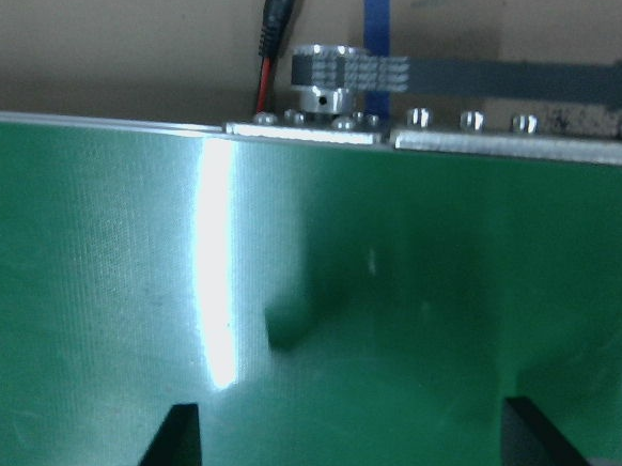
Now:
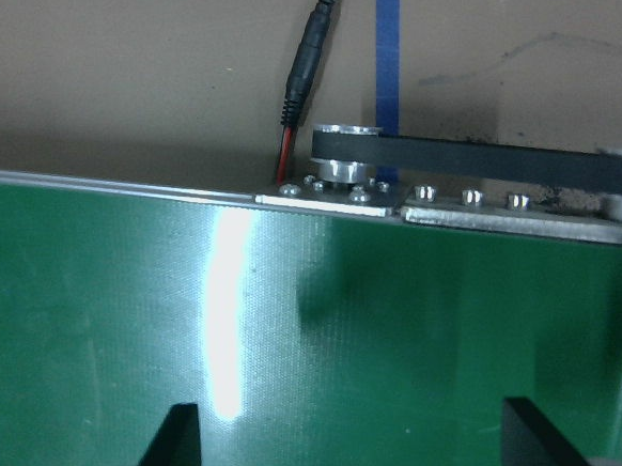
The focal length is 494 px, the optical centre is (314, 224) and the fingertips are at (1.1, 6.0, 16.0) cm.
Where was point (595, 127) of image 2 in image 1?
[611, 50]
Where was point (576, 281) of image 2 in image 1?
[591, 210]
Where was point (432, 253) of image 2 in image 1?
[426, 183]
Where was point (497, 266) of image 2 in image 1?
[500, 196]
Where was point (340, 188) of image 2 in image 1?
[323, 120]
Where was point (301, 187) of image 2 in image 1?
[279, 116]
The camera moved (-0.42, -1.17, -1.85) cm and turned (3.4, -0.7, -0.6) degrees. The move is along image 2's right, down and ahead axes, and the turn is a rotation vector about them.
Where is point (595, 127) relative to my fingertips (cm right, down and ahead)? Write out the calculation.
In image 1: (611, 50)
Lens distortion: small
With the camera's turn undone = (611, 50) rotated by (-3.4, 0.7, 0.6) degrees = (615, 84)
Parallax in y = 84 − 127 = -43 px
Pixels from centre = 84 − 224 = -140 px
Depth = (focal length × move down − pixels from centre × move ahead) / parallax = (494 × (-1.17) − (-140) × (-1.85)) / (-43) = (-577.98 − 259) / (-43) = -836.98 / (-43) = 19.5 cm
Right of the camera = (x − centre x) × depth / focal length = (595 − 314) × 19.5 / 494 = 11.1 cm
Down from the camera = (y − centre y) × depth / focal length = (127 − 224) × 19.5 / 494 = -3.8 cm
From the fingertips = (right, down, depth) − fingertips = (11.1, -3.8, 19.5) − (1.1, 6.0, 16.0) = (10.0, -9.8, 3.5) cm
Between the fingers? no
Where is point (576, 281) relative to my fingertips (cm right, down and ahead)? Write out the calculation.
In image 1: (591, 210)
Lens distortion: small
With the camera's turn undone = (591, 210) rotated by (-3.4, 0.7, 0.6) degrees = (599, 242)
Parallax in y = 242 − 281 = -39 px
Pixels from centre = 242 − 224 = 18 px
Depth = (focal length × move down − pixels from centre × move ahead) / parallax = (494 × (-1.17) − 18 × (-1.85)) / (-39) = (-577.98 − (-33.3)) / (-39) = -544.68 / (-39) = 14.0 cm
Right of the camera = (x − centre x) × depth / focal length = (576 − 314) × 14.0 / 494 = 7.4 cm
Down from the camera = (y − centre y) × depth / focal length = (281 − 224) × 14.0 / 494 = 1.6 cm
From the fingertips = (right, down, depth) − fingertips = (7.4, 1.6, 14.0) − (1.1, 6.0, 16.0) = (6.3, -4.4, -2.0) cm
Between the fingers? no
